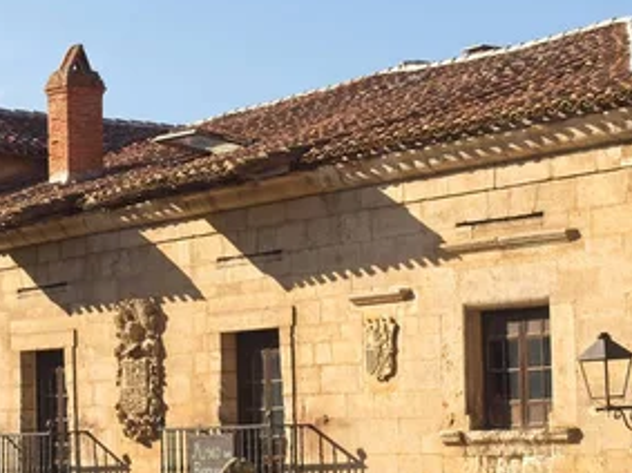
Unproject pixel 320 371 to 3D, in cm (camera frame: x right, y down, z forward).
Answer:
(4, 129, 1664)

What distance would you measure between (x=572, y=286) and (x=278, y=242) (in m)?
3.89

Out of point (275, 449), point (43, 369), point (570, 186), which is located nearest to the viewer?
point (570, 186)

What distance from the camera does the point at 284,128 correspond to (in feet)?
64.2

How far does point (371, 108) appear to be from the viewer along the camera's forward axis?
18273 millimetres

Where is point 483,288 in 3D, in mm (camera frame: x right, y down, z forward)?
(1431, 447, 14900)

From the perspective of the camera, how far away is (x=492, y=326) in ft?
49.6

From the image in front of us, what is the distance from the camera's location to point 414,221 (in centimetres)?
1561

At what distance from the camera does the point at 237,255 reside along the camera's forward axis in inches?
695

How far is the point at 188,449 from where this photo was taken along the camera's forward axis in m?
17.8

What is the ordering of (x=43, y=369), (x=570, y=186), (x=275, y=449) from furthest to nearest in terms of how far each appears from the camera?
(x=43, y=369), (x=275, y=449), (x=570, y=186)

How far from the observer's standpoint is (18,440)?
66.1 feet

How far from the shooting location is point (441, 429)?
15254 mm

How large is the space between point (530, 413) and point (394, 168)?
8.48 ft

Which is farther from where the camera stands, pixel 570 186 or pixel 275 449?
pixel 275 449

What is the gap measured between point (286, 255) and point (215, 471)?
230 centimetres

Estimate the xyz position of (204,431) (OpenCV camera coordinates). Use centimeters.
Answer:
(-112, 195, 1747)

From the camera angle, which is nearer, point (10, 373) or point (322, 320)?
point (322, 320)

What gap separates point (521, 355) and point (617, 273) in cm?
138

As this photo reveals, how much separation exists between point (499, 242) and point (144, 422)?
5.55 metres

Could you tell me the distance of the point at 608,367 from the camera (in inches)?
543

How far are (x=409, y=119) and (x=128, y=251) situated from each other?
4.19 meters
